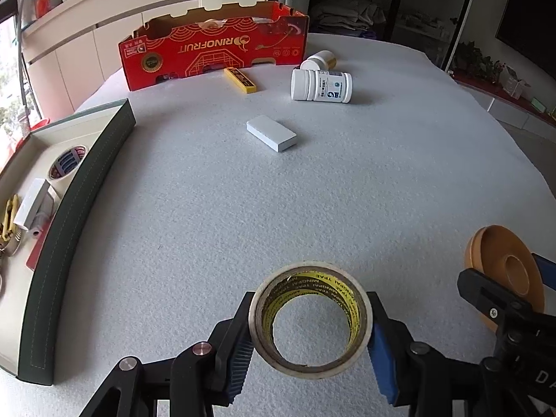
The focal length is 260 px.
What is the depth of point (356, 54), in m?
0.425
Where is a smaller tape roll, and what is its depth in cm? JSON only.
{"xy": [306, 277], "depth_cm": 10.8}
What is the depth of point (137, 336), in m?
0.122
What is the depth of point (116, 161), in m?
0.199
